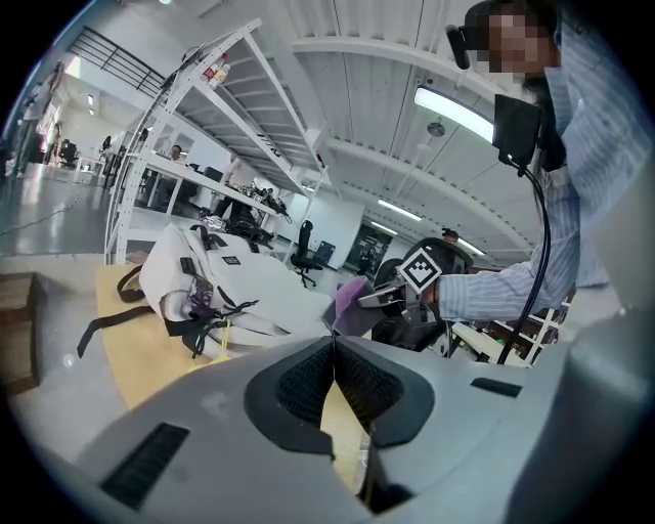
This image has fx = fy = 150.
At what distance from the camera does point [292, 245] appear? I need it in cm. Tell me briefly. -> Depth: 225.2 centimeters.
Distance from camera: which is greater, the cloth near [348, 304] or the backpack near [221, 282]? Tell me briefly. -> Looks like the cloth.
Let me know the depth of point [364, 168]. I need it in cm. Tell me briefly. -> Around 323.2 centimeters.
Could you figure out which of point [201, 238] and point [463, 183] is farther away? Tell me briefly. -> Probably point [463, 183].
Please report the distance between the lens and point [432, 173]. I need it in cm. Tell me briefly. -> Looks like 232.1 centimeters.
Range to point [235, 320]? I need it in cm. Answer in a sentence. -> It's 22.7 centimeters away.
